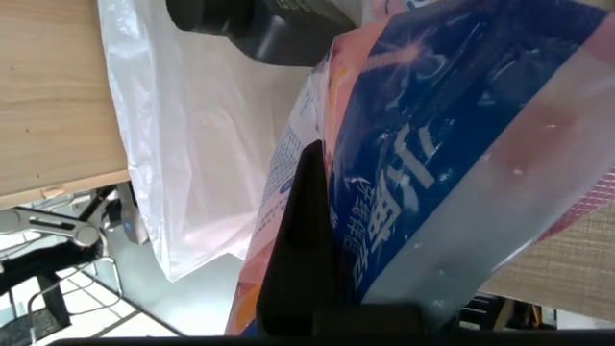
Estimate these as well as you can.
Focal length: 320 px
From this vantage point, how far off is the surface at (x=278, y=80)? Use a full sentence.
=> Measured from the camera, the surface at (x=278, y=80) is 28.3 cm away.
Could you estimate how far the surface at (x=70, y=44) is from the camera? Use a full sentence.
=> In camera coordinates, the surface at (x=70, y=44) has a depth of 44.8 cm.
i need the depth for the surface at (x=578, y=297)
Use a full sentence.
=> The depth of the surface at (x=578, y=297) is 18.3 cm.
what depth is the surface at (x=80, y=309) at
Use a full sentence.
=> The depth of the surface at (x=80, y=309) is 264.6 cm.
